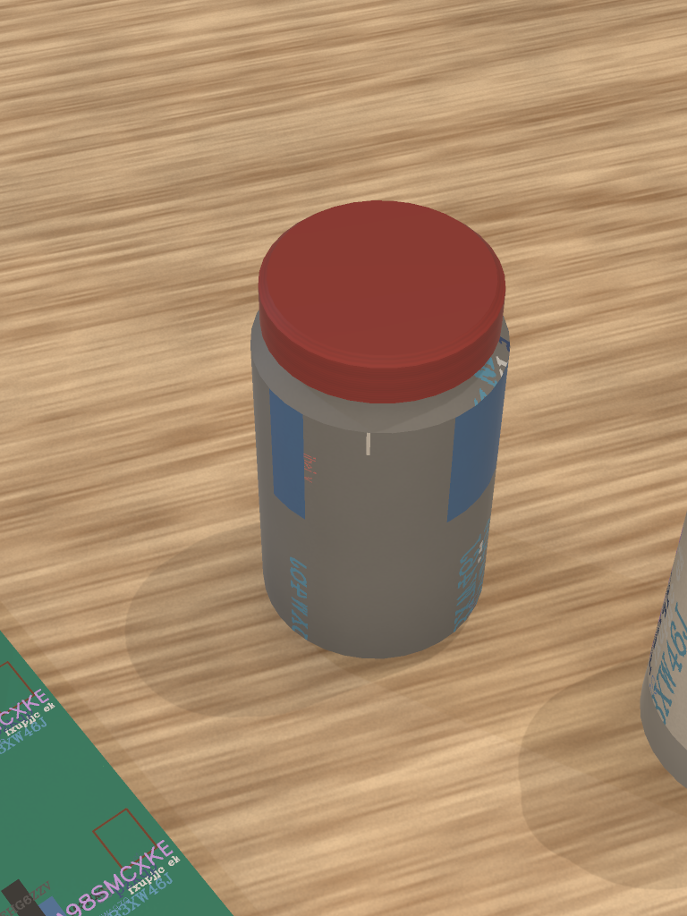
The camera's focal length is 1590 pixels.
how far apart the jar @ <377, 424> and the spot at pixel <351, 534>
(in centimeters) -> 3.8 cm
how far away is the jar @ <377, 424> from the camera in this shot
(in centimeters) -> 35.4 cm
Which of these two is further from the camera: the spot at pixel <326, 271>, the spot at pixel <123, 202>? -> The spot at pixel <123, 202>
Need depth of the spot at pixel <371, 321> from the camera. (in centimeters) -> 34.9 cm
Please report the distance between the lens and the spot at pixel <396, 282>. (in centimeters) -> 35.8 cm
